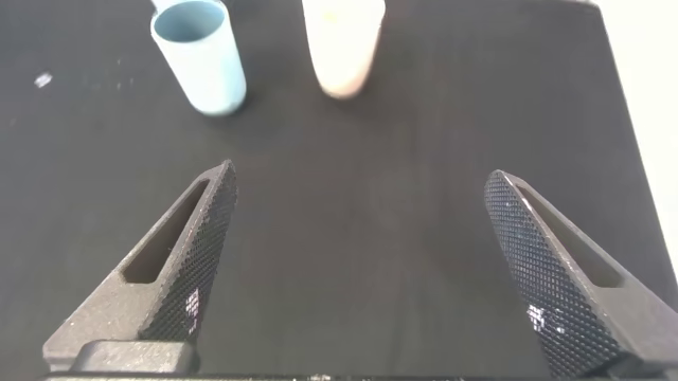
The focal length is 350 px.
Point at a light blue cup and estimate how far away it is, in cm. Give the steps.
Location: (192, 32)
Endpoints: (168, 65), (237, 47)
Apparent span = √((237 - 168)² + (65 - 47)²) = 71 px
True span ≈ 6.8 cm
Depth = focal length · true span / apparent span = 350 · 6.8 / 71 = 33.5 cm
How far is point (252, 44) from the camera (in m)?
0.448
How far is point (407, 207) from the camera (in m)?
0.339
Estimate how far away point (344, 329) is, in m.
0.285
